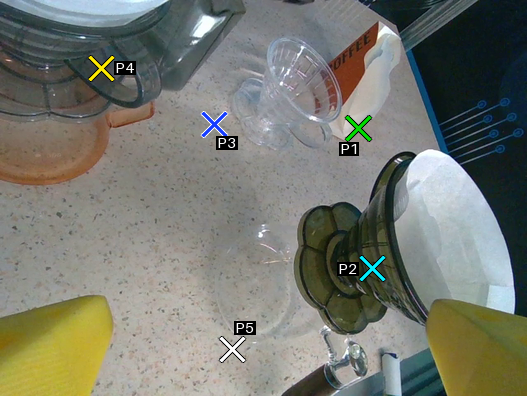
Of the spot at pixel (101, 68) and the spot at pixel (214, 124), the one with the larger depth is the spot at pixel (214, 124).
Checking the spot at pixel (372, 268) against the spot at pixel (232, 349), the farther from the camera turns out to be the spot at pixel (232, 349).
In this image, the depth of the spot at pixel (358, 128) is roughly 49.1 cm.
